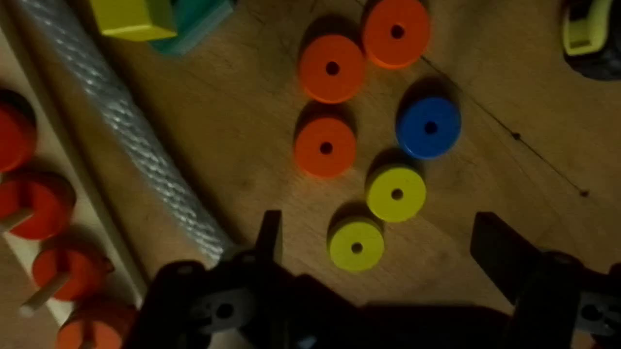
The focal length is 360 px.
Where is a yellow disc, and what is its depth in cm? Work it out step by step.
Location: (395, 188)
Edge pixels: (367, 193), (425, 193)
Size in pixels = 425 - 367 = 58 px
Real size ≈ 3.5 cm
Distance from the camera = focal length * real size / size in pixels = 360 * 3.5 / 58 = 21.7 cm
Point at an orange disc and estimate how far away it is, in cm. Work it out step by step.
Location: (331, 68)
Edge pixels: (331, 34), (331, 103)
Size in pixels = 103 - 34 = 69 px
Real size ≈ 3.4 cm
Distance from the camera = focal length * real size / size in pixels = 360 * 3.4 / 69 = 17.7 cm
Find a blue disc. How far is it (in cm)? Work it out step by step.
Location: (430, 120)
Edge pixels: (396, 128), (460, 128)
Size in pixels = 460 - 396 = 64 px
Real size ≈ 3.6 cm
Distance from the camera = focal length * real size / size in pixels = 360 * 3.6 / 64 = 20.2 cm
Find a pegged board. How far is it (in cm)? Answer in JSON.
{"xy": [91, 229], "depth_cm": 20.0}
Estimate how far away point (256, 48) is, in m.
0.19
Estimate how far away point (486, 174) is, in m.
0.22
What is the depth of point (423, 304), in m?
0.25
